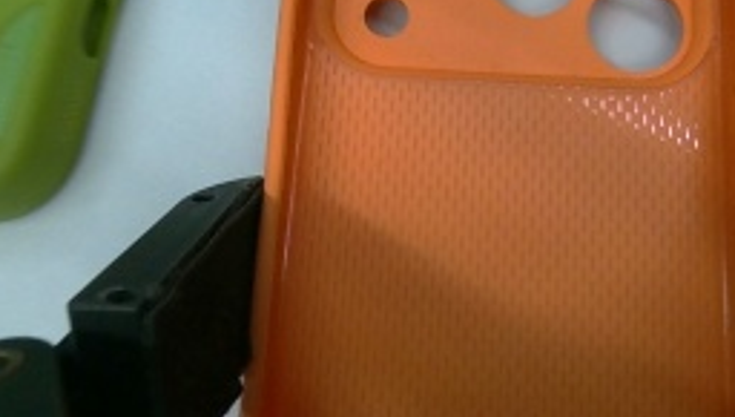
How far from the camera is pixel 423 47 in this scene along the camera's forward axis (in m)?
0.090

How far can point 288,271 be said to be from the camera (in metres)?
0.088

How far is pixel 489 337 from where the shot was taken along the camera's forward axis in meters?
0.084

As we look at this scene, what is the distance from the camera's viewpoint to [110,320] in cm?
6.0

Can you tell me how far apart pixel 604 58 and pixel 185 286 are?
0.221ft

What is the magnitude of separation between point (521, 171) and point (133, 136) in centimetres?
7.0

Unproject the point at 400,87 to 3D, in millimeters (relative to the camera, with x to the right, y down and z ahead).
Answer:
(5, -18, 90)

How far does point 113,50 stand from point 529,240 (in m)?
0.084

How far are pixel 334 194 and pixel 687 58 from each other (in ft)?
0.179

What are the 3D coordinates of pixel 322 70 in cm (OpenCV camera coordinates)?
(-0.6, -2.0, 9.1)

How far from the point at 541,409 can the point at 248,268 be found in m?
0.042

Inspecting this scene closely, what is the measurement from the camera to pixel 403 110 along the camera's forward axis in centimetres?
8.9

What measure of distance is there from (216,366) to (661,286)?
58 millimetres

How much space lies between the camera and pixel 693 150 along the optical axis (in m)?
0.083

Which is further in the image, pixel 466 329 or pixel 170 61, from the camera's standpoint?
pixel 170 61

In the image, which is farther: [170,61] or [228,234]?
[170,61]

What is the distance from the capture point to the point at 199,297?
2.72 inches

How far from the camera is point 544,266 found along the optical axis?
8.4 centimetres

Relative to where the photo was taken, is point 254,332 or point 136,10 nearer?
point 254,332

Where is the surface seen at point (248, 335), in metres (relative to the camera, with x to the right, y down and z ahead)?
(-0.015, 0.016, 0.085)

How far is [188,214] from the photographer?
0.080 m
